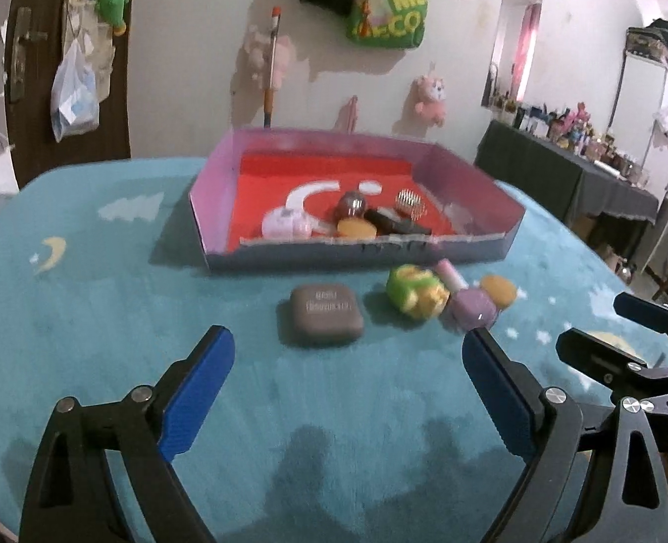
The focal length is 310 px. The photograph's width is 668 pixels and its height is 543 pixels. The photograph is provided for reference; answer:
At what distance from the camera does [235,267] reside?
24.2cm

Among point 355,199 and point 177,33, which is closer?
point 355,199

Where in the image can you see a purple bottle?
[471, 307]

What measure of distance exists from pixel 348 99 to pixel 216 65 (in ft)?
2.033

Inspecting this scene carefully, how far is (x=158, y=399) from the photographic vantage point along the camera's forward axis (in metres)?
0.069

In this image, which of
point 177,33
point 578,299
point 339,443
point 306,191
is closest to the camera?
point 339,443

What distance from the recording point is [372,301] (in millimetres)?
241

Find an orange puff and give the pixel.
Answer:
(498, 290)

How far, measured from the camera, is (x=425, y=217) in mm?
362

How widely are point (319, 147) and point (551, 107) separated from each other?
1.839 m

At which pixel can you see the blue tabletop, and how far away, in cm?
(102, 326), 17.8 cm

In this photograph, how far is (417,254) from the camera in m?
0.265

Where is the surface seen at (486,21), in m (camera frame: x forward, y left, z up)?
(0.993, -0.752, 1.229)

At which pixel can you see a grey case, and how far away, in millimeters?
(327,315), 201 millimeters

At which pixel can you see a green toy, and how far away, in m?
(416, 292), 0.213 m

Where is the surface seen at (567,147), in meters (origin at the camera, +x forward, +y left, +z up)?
(1.247, -1.323, 0.671)

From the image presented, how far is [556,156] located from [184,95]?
1630 millimetres

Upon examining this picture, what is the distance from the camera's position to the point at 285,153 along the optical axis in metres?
0.398

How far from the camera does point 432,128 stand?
1.362m

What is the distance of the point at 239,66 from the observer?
3.415 ft

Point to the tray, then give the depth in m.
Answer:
(349, 254), 0.248 m

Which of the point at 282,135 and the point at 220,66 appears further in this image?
the point at 220,66
